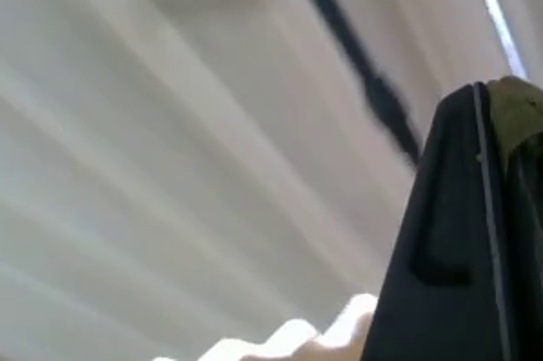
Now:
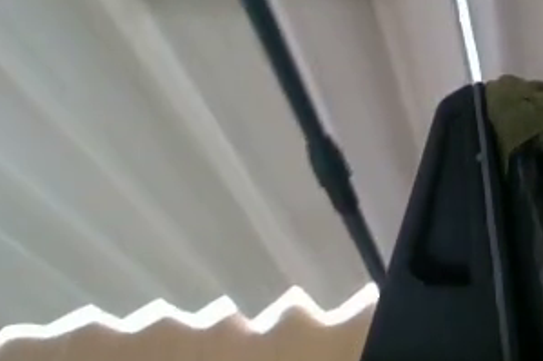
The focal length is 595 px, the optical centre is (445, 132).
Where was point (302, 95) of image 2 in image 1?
[349, 33]
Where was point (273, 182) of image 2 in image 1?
[318, 180]
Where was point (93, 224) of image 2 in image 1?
[151, 266]
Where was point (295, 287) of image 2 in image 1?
[359, 294]
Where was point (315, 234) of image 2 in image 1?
[369, 227]
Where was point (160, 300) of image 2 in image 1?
[229, 334]
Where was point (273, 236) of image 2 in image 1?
[328, 239]
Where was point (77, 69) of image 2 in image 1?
[107, 105]
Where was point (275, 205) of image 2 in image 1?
[324, 205]
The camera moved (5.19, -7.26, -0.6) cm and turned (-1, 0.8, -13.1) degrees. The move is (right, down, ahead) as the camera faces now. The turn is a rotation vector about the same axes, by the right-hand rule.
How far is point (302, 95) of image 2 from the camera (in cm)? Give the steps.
Same point in image 1: (349, 33)
Lens distortion: small
Without the rotation = (349, 33) rotated by (1, -0.8, 13.1) degrees = (366, 2)
Shift in y = 2 - 95 = -93 px
Pixels from centre = 2 - 132 = -130 px
Depth = (focal length * move down - pixels from centre * move ahead) / shift = (595 * (-7.26) - (-130) * (-0.6)) / (-93) = (-4319.7 - 78) / (-93) = -4397.7 / (-93) = 47.3 cm
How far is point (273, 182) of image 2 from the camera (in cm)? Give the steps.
Same point in image 1: (318, 180)
Lens distortion: small
Without the rotation = (318, 180) rotated by (1, -0.8, 13.1) degrees = (303, 139)
Shift in y = 139 - 182 = -43 px
Pixels from centre = 139 - 132 = 7 px
Depth = (focal length * move down - pixels from centre * move ahead) / shift = (595 * (-7.26) - 7 * (-0.6)) / (-43) = (-4319.7 - (-4.2)) / (-43) = -4315.5 / (-43) = 100.4 cm
